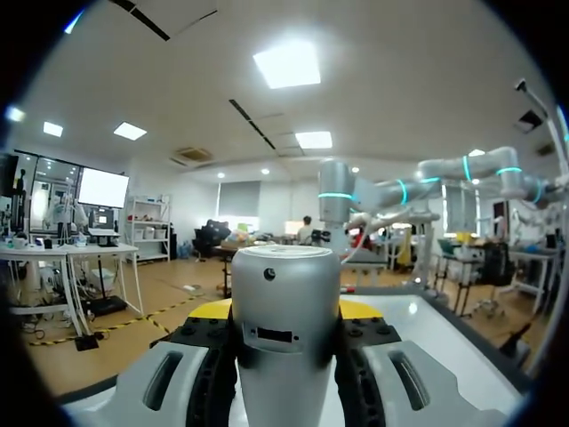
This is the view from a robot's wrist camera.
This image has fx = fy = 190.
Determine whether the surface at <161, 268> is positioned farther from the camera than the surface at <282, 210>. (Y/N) N
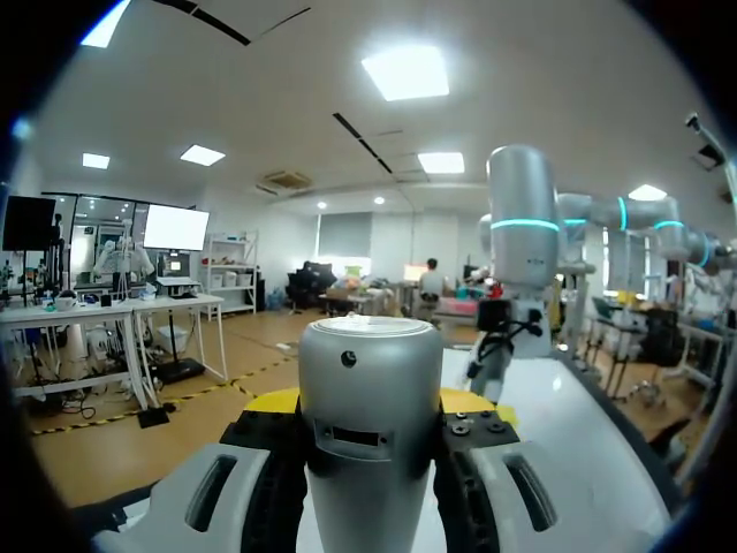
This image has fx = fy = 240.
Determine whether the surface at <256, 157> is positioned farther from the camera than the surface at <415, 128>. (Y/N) Y
